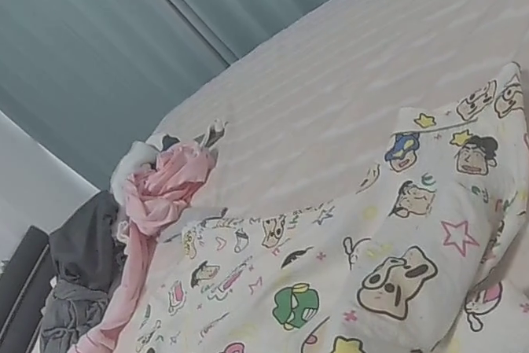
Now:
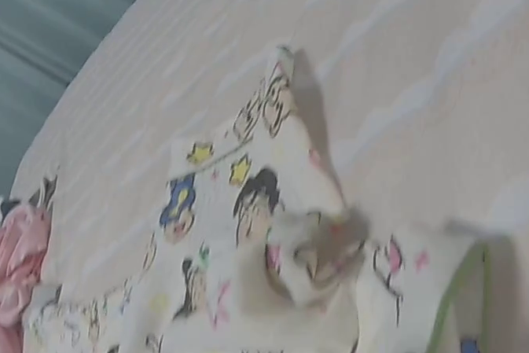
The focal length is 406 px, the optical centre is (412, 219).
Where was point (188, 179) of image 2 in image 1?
[413, 135]
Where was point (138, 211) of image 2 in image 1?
[341, 158]
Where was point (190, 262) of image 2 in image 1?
[410, 184]
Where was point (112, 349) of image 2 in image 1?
[297, 251]
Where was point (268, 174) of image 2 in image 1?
[489, 142]
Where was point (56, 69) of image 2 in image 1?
[221, 48]
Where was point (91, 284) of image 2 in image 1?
[274, 205]
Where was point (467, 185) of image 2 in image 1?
out of view
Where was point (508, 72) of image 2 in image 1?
out of view
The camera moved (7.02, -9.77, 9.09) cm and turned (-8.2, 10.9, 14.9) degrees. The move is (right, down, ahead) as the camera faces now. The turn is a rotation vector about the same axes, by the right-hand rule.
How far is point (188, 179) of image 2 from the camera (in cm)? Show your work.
In image 1: (413, 135)
Lens distortion: too large to triangulate
Depth: about 28.6 cm
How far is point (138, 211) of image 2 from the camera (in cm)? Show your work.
In image 1: (341, 158)
Lens distortion: too large to triangulate
Depth: about 35.9 cm
